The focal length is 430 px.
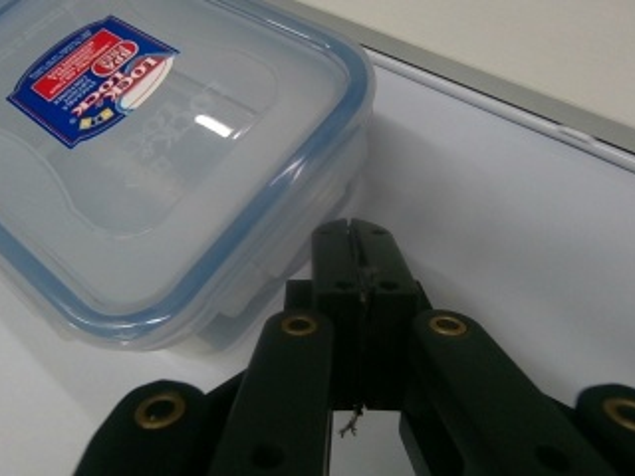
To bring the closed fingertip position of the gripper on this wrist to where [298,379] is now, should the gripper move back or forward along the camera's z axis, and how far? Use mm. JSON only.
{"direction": "back", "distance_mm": 54}

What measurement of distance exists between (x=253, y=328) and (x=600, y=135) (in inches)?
4.80

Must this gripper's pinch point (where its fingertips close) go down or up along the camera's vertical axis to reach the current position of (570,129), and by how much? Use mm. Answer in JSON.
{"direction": "up", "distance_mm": 41}

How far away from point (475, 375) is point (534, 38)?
0.442 ft

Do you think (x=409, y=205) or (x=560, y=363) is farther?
(x=409, y=205)

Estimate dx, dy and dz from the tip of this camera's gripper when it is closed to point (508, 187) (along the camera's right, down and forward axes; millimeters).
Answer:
(56, -23, 28)

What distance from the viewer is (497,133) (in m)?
0.15

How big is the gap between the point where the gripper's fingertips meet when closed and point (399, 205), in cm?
4.0

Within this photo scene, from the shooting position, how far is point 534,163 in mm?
143

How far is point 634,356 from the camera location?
0.12 m

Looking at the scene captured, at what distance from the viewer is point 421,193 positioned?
143 millimetres

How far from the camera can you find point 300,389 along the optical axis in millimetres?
56

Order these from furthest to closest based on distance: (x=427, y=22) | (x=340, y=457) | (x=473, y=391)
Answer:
(x=427, y=22)
(x=340, y=457)
(x=473, y=391)

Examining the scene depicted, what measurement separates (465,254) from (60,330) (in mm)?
129

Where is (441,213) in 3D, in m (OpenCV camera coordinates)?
(0.039, -0.008, 0.139)

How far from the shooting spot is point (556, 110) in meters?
0.14

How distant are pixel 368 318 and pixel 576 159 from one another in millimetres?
107

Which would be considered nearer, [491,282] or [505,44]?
[491,282]

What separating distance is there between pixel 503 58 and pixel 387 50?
40 millimetres

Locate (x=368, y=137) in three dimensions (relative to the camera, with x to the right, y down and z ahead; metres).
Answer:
(0.017, -0.035, 0.151)

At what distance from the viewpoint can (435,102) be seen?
159 millimetres

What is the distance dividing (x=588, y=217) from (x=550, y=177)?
0.66 inches

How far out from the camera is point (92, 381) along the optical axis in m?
0.13

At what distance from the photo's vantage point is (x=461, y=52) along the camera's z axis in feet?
0.49

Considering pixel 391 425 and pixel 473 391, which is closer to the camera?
pixel 473 391

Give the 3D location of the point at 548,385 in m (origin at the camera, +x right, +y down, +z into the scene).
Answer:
(0.060, 0.039, 0.114)

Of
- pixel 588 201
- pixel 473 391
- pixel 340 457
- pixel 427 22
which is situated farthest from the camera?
pixel 427 22
